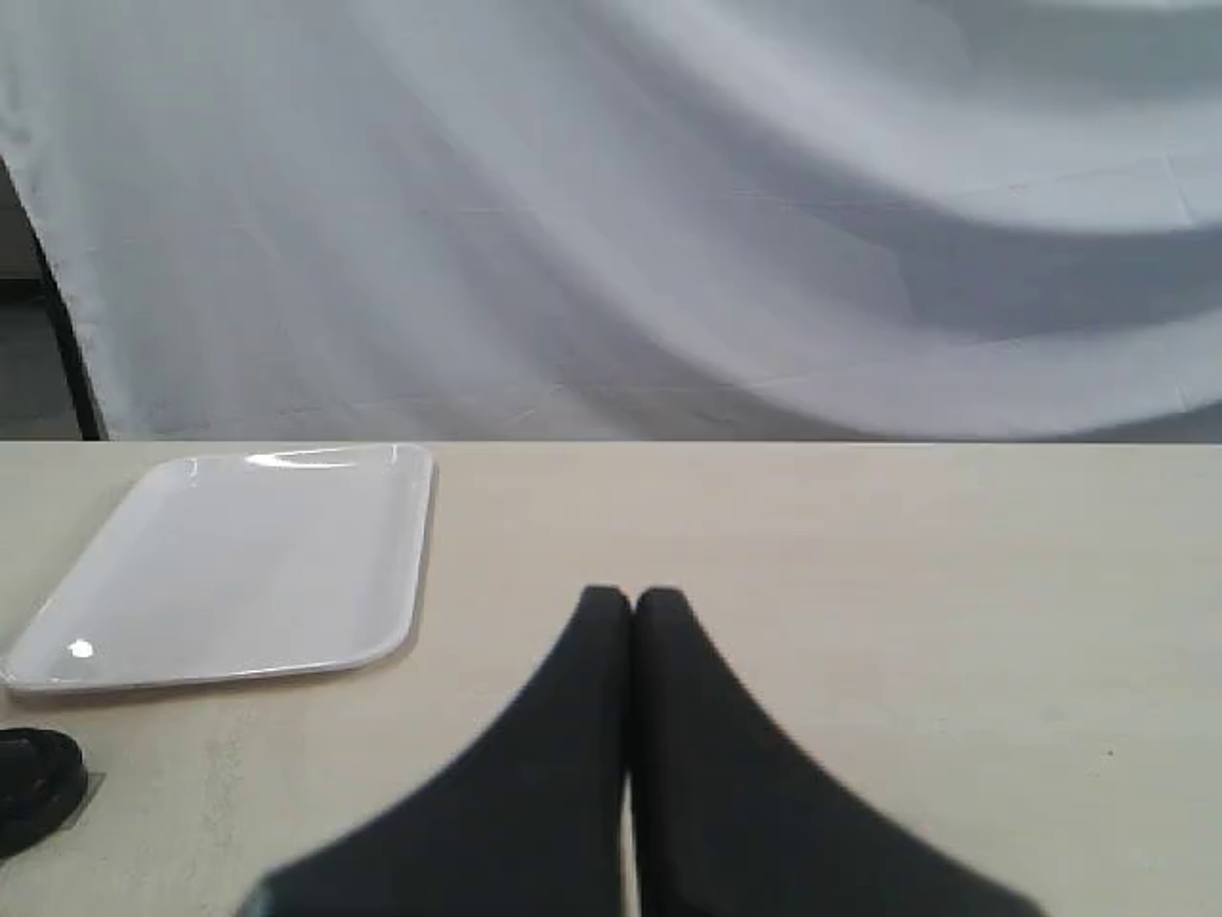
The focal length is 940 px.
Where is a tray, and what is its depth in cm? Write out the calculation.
Position in the image: (239, 562)
Edges: (59, 581), (425, 552)
Span in the image = sqrt((425 - 59)^2 + (581 - 552)^2) = 367 px
Real span ≈ 21.2 cm
Depth = focal length * real span / span in the image = 940 * 21.2 / 367 = 54.3 cm
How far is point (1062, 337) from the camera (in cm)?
77.6
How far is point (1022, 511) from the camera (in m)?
0.615
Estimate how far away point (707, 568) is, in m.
0.559
